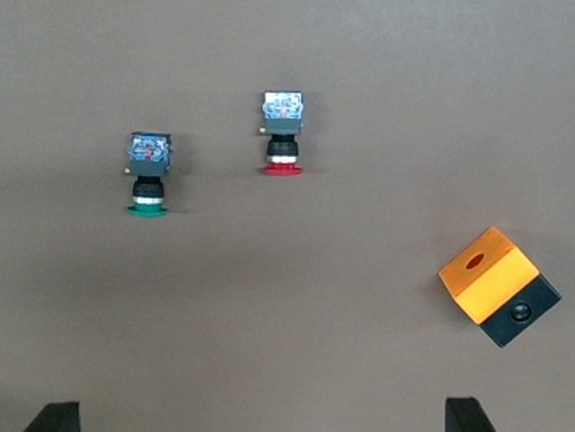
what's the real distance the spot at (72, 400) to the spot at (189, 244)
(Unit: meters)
0.22
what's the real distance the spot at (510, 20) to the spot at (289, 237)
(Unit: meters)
0.29
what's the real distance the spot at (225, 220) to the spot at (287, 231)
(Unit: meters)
0.06
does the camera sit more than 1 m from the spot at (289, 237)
No
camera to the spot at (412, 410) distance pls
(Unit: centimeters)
65
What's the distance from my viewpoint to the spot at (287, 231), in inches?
24
